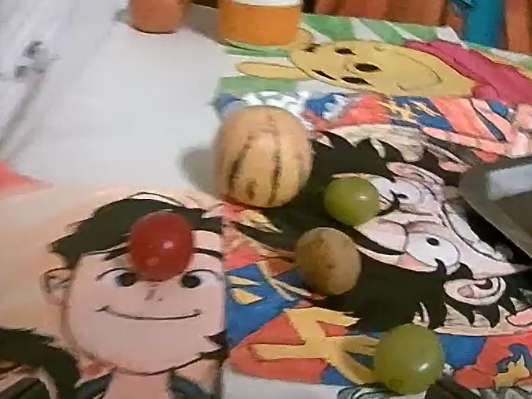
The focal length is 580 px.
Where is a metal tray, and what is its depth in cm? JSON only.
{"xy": [507, 180], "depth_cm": 33.8}
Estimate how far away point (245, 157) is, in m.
0.286
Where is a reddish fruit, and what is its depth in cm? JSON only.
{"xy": [159, 3], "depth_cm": 53.5}
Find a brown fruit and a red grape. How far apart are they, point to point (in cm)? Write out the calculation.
Brown fruit: pixel (328, 259), depth ≈ 24.1 cm
Red grape: pixel (159, 245), depth ≈ 24.1 cm
Difference in the image plane ≈ 7.0 cm
Depth difference = 24.1 − 24.1 = 0.0 cm
Total distance = √(difference in the image plane² + depth difference²) = √(7.0² + 0.0²) = 7.0 cm
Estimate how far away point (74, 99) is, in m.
0.406
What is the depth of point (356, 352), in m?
0.223
